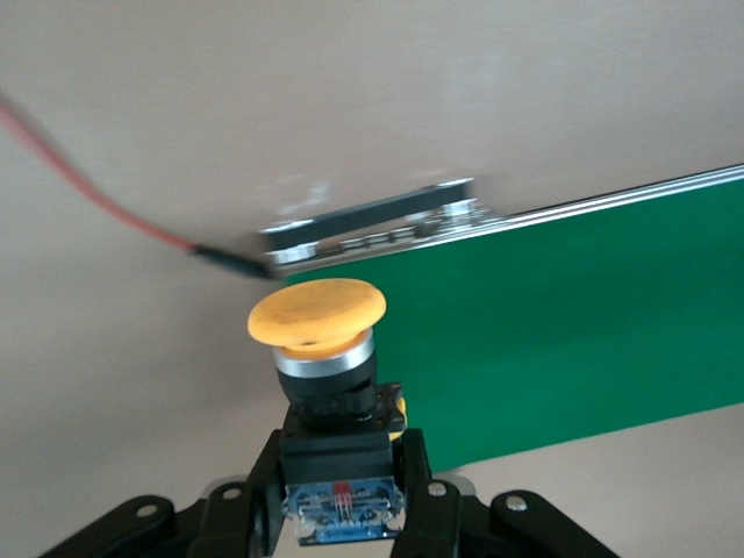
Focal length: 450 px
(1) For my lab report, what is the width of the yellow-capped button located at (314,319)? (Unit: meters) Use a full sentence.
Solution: From the image, the width of the yellow-capped button located at (314,319) is estimated at 0.035 m.
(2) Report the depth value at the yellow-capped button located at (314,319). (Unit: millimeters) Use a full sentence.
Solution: In this image, the depth of the yellow-capped button located at (314,319) is roughly 114 mm.
